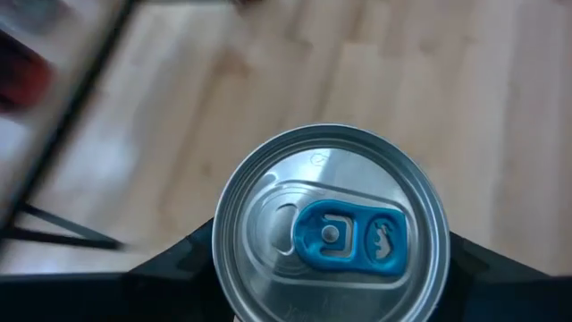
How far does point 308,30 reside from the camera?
391mm

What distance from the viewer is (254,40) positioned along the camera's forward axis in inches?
16.26

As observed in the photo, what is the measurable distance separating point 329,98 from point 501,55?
0.19 metres

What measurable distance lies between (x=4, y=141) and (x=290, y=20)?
520 mm

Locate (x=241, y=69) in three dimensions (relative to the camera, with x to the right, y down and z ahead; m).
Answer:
(-0.065, -0.131, 0.401)

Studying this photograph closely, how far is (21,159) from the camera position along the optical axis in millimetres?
467

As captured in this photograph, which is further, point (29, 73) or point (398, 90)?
point (398, 90)

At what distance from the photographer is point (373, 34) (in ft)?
1.18

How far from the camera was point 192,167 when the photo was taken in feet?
1.21

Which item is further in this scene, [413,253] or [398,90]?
[398,90]

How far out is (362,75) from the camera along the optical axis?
342mm

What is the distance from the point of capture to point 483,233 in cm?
25.2

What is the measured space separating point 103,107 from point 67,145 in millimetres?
81

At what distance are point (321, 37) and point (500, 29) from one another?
20.1 centimetres

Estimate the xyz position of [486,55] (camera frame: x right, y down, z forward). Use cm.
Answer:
(21.2, -11.7, 30.7)

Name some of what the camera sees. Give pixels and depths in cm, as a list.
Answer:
- silver-and-blue can [331,224]: 7.2 cm

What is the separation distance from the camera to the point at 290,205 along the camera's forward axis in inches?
2.89
